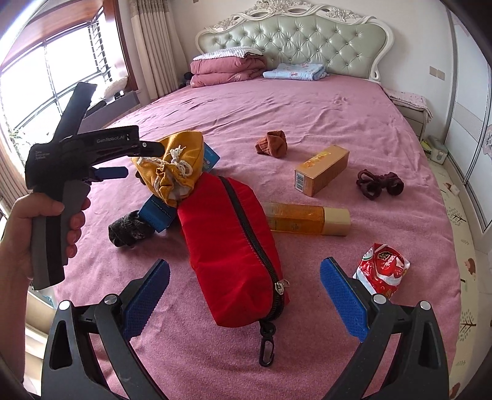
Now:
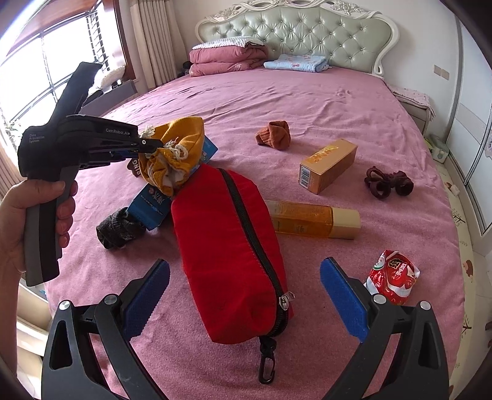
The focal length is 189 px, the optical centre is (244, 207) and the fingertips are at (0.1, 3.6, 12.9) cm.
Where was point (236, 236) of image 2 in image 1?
[235, 233]
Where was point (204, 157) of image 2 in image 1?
[207, 165]
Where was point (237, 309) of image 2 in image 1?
[238, 292]
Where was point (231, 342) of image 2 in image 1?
[233, 326]
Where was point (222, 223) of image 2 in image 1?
[224, 222]
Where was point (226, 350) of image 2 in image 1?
[229, 336]
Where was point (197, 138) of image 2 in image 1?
[198, 153]
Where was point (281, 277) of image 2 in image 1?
[277, 267]
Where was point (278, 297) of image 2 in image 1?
[274, 283]
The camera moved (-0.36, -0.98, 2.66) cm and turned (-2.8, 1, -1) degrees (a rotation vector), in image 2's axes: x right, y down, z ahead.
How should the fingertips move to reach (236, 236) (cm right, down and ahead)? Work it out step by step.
Same point in image 1: (235, 233)
Lens distortion: small
Without the rotation = (235, 233) rotated by (2.8, -1, 1) degrees = (231, 223)
Parallax in y = 223 - 236 = -13 px
Pixels from centre = 223 - 207 = 16 px
Depth = (focal length · move down - pixels from centre · move ahead) / parallax = (189 · (-0.98) - 16 · 2.66) / (-13) = (-185.22 - 42.56) / (-13) = -227.78 / (-13) = 17.5 cm
Right of the camera = (x - centre x) · depth / focal length = (236 - 244) · 17.5 / 189 = -0.7 cm
Down from the camera = (y - centre y) · depth / focal length = (236 - 207) · 17.5 / 189 = 2.7 cm
From the fingertips = (right, down, depth) - fingertips = (-0.7, 2.7, 17.5) - (0.1, 3.6, 12.9) = (-0.8, -0.9, 4.6) cm
Between the fingers? no
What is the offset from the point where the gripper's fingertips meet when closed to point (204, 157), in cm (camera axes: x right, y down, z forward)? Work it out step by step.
Same point in image 1: (207, 165)
Lens distortion: small
Without the rotation = (207, 165) rotated by (2.8, -1, 1) degrees = (204, 154)
Parallax in y = 154 - 157 = -3 px, too small to triangulate
Depth ≈ 29.3 cm
Right of the camera ≈ -6.6 cm
Down from the camera ≈ -8.0 cm
From the fingertips = (right, down, depth) - fingertips = (-6.6, -8.0, 29.3) - (0.1, 3.6, 12.9) = (-6.7, -11.6, 16.4) cm
Between the fingers? no
